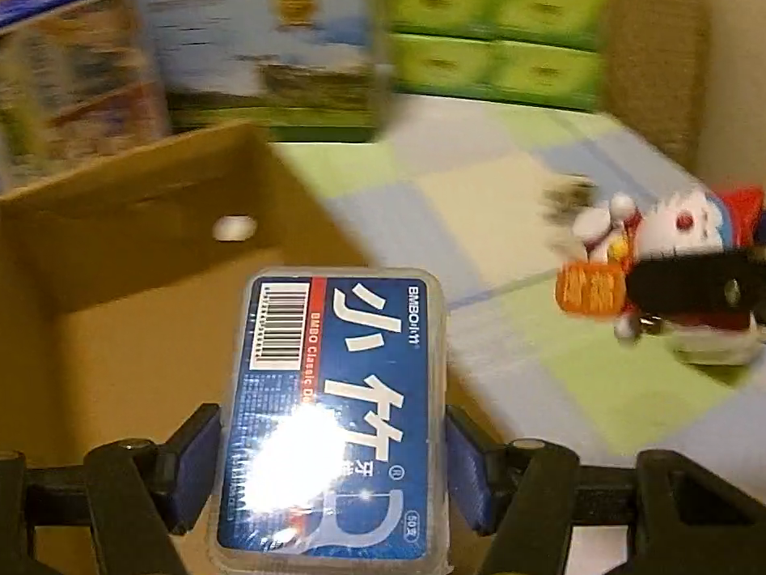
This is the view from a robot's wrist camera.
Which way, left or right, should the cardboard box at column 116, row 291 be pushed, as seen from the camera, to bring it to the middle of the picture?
right
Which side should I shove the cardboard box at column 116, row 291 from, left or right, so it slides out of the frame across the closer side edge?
right
